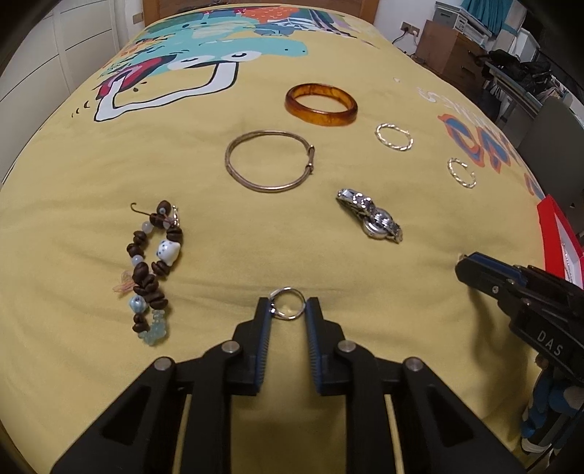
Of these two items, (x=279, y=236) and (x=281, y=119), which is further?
(x=281, y=119)

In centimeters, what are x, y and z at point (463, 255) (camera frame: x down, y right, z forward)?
(0.7, 13.5, 13.5)

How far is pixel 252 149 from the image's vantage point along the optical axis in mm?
162

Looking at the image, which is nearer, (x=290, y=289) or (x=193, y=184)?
(x=290, y=289)

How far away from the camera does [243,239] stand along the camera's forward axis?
0.420 feet

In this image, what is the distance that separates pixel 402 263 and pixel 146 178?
19.3 centimetres

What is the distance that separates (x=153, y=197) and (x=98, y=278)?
69mm

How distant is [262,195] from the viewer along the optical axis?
0.470 ft

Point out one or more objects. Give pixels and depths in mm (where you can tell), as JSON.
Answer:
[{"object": "red box", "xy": [556, 233]}, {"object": "small silver ring", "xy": [288, 303]}, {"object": "silver watch", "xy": [371, 216], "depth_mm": 139}, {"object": "amber bangle", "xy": [321, 105]}, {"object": "thin metal bangle", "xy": [269, 160]}, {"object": "beaded bracelet", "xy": [151, 265]}]

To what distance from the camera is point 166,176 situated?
0.473ft

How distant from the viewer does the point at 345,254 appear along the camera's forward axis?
0.422ft

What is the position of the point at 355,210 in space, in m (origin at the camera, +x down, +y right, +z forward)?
(-0.023, 0.044, 0.142)

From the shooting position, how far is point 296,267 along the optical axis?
0.123m

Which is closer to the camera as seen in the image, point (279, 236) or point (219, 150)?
point (279, 236)

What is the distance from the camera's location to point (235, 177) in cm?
14.7

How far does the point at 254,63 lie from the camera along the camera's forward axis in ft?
0.807

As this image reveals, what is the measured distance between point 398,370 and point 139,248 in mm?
147

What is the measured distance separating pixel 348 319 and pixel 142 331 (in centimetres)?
11.3
